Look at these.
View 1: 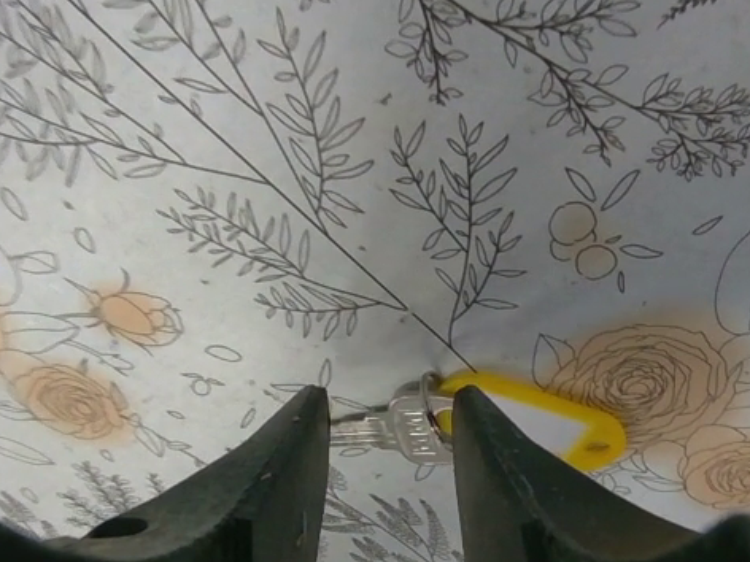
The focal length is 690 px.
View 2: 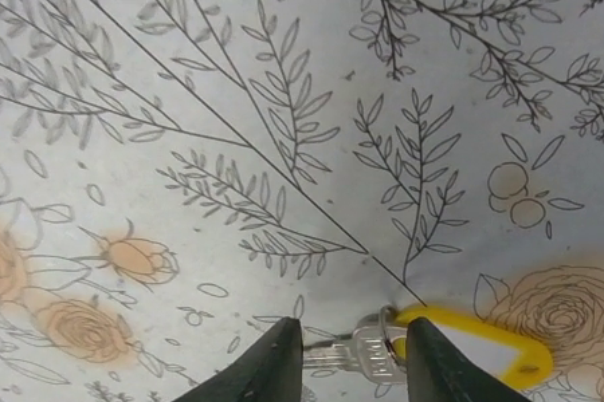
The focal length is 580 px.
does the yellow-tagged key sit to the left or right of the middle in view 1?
right
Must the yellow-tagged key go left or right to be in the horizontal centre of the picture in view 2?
left
